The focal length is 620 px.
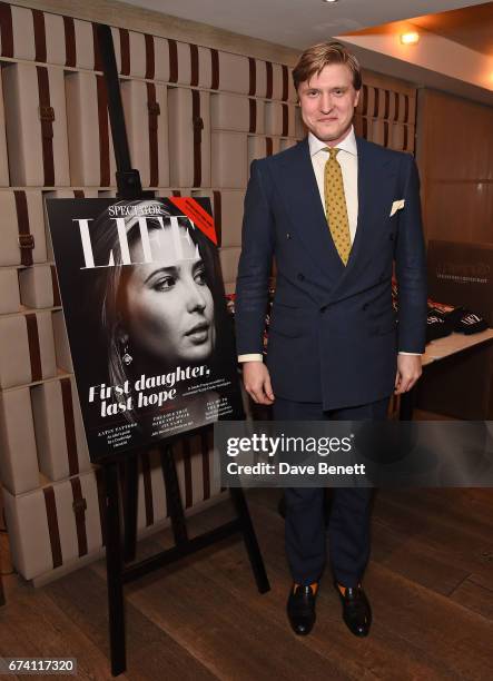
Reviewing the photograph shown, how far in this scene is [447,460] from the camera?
328 centimetres

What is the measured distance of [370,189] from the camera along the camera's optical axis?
70.7 inches

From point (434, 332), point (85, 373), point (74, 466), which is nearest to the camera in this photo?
point (85, 373)

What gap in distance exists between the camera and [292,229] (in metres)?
1.82

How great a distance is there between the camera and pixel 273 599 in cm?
221

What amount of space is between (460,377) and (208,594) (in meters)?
2.16

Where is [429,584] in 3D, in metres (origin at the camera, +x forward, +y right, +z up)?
(2.28, 0.67, -0.89)

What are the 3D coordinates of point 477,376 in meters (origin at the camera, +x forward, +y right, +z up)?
(3.64, 1.35, -0.21)

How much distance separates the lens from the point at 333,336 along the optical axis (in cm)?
182

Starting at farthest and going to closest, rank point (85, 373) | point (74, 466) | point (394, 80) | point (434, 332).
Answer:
point (394, 80) > point (434, 332) > point (74, 466) > point (85, 373)

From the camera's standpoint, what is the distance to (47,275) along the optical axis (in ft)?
7.08

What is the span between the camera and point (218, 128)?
8.73ft

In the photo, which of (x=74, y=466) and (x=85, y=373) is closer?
(x=85, y=373)

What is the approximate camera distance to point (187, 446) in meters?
2.74

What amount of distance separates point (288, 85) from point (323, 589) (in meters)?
2.18

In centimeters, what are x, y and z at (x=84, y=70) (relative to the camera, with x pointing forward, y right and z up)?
(214, -56, 93)

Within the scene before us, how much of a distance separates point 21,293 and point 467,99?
3.56m

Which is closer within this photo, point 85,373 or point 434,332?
point 85,373

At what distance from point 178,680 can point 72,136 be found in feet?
5.97

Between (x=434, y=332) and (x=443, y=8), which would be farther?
(x=434, y=332)

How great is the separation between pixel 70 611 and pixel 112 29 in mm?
2052

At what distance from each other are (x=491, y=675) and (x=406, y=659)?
0.24 meters

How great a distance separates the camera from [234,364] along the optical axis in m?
2.13
